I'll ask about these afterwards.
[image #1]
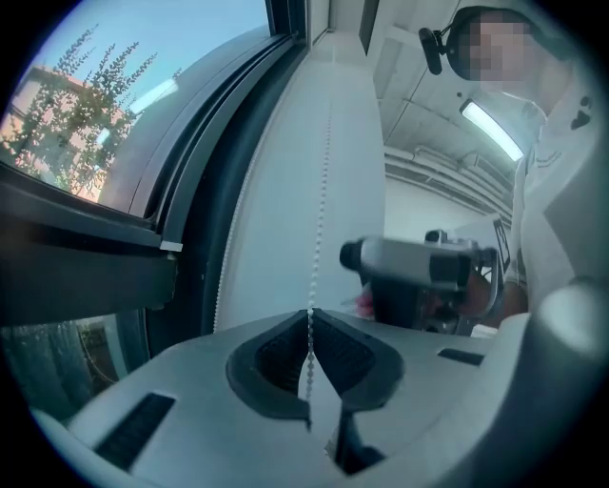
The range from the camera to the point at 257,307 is 18.6 centimeters.
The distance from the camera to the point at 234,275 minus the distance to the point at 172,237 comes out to 6.1 centimeters.
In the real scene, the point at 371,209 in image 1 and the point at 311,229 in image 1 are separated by 9.2 centimeters, point to point.
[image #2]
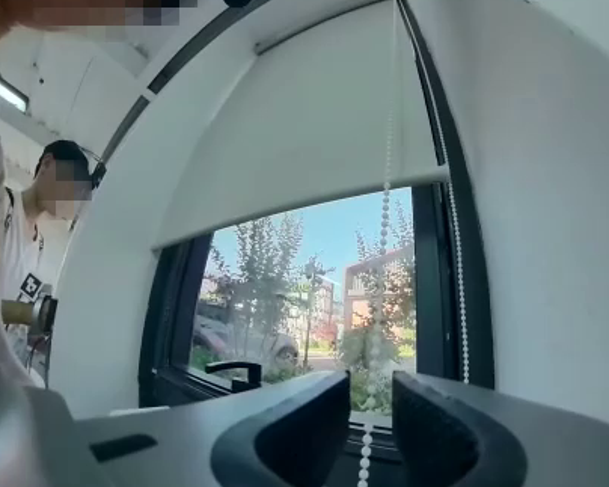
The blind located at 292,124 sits 46.3 centimeters from the camera.
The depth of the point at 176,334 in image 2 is 58.2 centimeters.
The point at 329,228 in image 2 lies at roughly 46.3 centimeters from the camera.
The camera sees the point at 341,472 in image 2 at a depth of 22.2 centimeters.
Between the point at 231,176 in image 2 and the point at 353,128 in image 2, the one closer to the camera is the point at 353,128 in image 2.
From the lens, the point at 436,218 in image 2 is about 27.6 centimeters away.
